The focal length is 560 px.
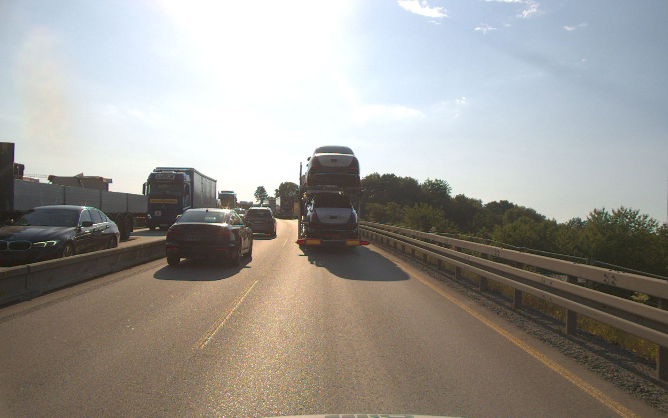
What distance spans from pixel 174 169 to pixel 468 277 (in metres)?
29.5

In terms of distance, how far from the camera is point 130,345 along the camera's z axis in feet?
20.2

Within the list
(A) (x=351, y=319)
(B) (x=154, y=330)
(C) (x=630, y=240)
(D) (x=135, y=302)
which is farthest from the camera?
(C) (x=630, y=240)

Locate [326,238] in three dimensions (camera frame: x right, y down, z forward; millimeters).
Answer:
(-473, 1163, 21141)

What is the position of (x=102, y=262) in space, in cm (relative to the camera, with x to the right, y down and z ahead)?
(-516, 119, 1226)

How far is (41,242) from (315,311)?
6836 millimetres

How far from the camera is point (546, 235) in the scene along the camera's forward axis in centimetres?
5460

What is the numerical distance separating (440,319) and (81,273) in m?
7.25

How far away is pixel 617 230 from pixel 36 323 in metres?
56.9

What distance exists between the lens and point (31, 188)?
637 inches

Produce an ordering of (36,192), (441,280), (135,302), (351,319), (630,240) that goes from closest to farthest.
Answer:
(351,319)
(135,302)
(441,280)
(36,192)
(630,240)

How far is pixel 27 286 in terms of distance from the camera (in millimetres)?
9060

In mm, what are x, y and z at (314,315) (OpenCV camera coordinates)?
(-363, 1518, 8129)

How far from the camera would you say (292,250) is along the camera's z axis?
20507 millimetres

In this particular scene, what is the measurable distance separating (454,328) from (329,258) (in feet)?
33.9

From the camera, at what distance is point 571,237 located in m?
57.8

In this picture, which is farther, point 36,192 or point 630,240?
point 630,240

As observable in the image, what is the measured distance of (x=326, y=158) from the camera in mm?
19280

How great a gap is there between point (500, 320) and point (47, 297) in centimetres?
719

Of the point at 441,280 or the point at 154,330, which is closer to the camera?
the point at 154,330

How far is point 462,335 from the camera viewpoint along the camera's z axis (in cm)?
697

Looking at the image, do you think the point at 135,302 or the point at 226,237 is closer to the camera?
the point at 135,302

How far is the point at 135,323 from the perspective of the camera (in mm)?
7343
